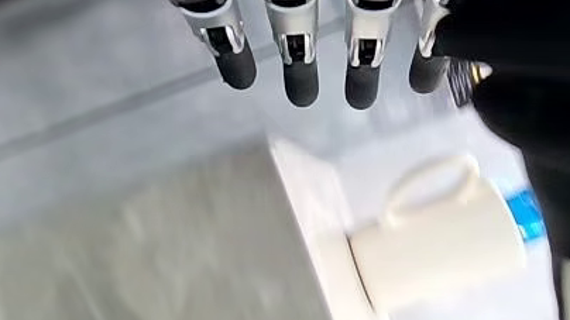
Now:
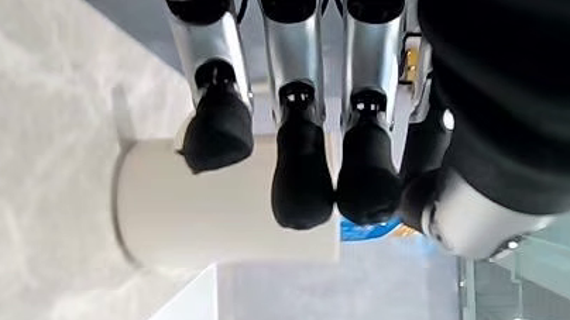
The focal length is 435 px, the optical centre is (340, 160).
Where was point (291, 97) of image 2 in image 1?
moved
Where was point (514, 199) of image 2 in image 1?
on the gripper
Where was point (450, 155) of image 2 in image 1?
on the gripper
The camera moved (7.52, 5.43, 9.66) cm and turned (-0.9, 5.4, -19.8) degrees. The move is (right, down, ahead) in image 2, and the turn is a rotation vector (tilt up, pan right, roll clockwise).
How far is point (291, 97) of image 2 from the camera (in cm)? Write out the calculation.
In image 1: it moved, so can't triangulate
Depth ≈ 14.4 cm
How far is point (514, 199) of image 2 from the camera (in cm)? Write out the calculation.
In image 1: it moves with the camera, so can't triangulate
Depth ≈ 8.0 cm
